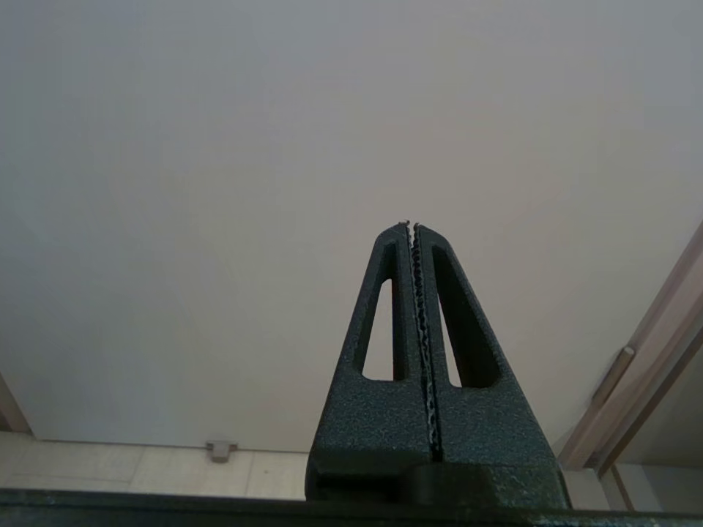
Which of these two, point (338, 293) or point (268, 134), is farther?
point (338, 293)

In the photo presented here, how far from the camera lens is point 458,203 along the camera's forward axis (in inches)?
20.39

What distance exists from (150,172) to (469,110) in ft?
1.12

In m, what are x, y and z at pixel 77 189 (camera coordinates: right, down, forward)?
(-0.306, -0.082, 0.531)

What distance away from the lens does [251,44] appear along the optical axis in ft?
1.42

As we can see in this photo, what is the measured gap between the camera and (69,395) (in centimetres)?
75.3

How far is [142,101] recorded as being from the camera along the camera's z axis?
18.45 inches

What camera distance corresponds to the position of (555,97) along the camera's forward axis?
0.44m

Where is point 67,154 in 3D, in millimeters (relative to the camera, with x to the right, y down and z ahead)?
(-304, -117, 506)

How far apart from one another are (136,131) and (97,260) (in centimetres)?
19.1

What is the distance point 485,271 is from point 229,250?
0.31 meters

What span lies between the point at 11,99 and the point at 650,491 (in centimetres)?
101.3

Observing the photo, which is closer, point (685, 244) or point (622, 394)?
point (685, 244)

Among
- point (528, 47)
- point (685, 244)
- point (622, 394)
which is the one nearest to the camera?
point (528, 47)

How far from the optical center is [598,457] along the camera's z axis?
0.79 metres

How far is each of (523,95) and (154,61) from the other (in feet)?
1.15

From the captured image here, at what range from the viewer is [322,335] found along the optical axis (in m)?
0.65

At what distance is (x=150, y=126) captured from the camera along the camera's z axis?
0.48 metres

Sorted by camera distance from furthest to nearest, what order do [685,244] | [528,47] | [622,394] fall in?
[622,394], [685,244], [528,47]

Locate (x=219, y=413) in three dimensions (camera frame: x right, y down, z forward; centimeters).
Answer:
(-21.4, 24.3, 76.4)

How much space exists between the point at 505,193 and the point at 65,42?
45.7 centimetres

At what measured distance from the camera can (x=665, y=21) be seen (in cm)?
40.0

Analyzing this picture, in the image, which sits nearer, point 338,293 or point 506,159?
point 506,159
